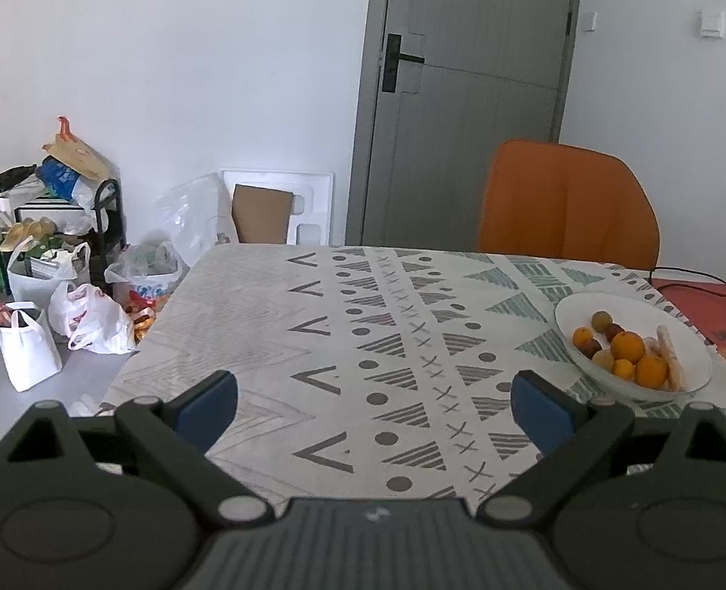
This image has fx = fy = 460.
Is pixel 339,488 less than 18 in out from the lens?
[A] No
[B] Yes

B

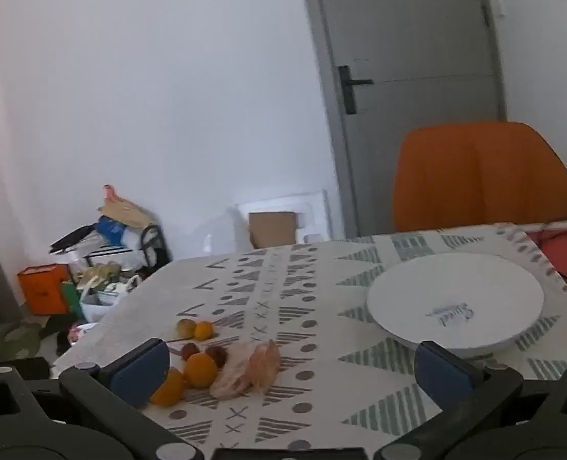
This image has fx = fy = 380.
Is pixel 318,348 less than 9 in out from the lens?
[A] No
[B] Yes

A

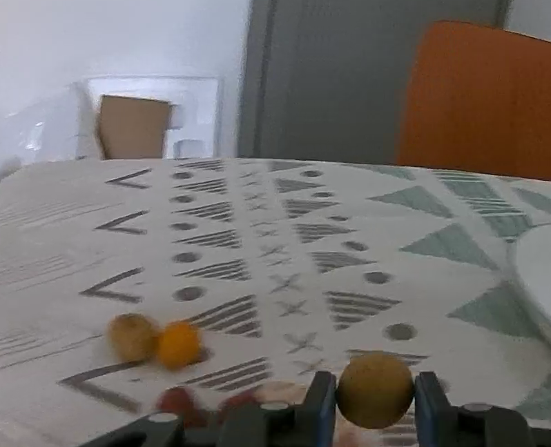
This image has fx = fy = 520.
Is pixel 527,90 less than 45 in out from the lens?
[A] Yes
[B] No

A

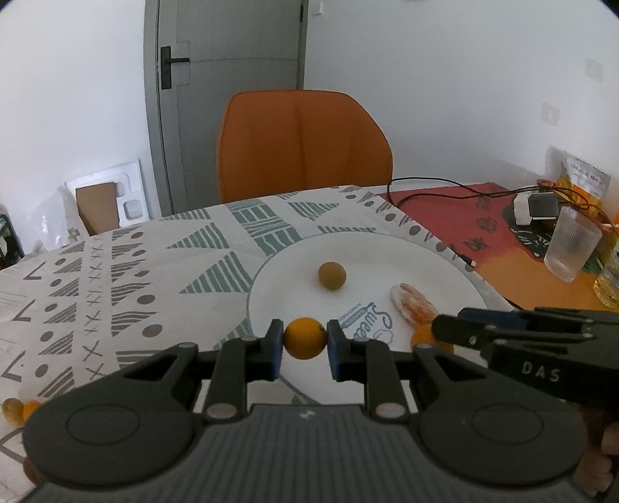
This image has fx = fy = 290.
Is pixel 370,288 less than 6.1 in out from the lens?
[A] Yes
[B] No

B

